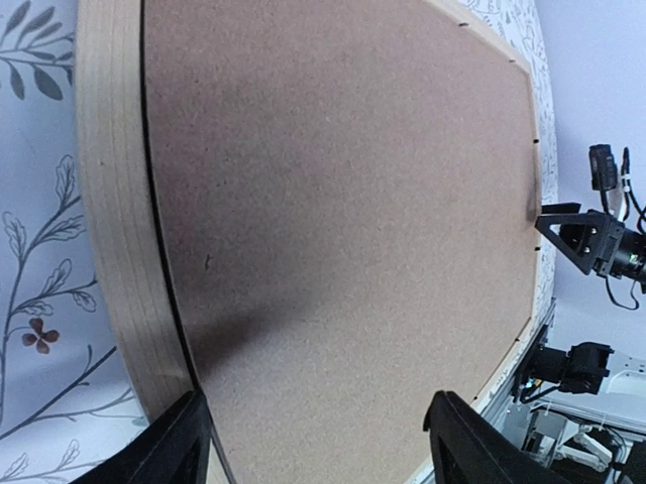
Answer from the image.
Q1. Ranking pixel [453, 311] and pixel [529, 278] by distance from the camera, which comes out farther? Answer in a sentence.
A1. Given pixel [453, 311] and pixel [529, 278], the farther one from the lens is pixel [529, 278].

Q2. Depth reading at pixel [582, 381]? Tell me briefly.
A2. The camera is separated from pixel [582, 381] by 16.5 in.

Q3. What's the distance to pixel [451, 202] from the camera position? Tell me briefly.
A3. The depth of pixel [451, 202] is 8.5 in.

Q4. From the camera, how far is pixel [555, 344]? Tell me briefly.
A4. The scene depth at pixel [555, 344] is 26.6 in.

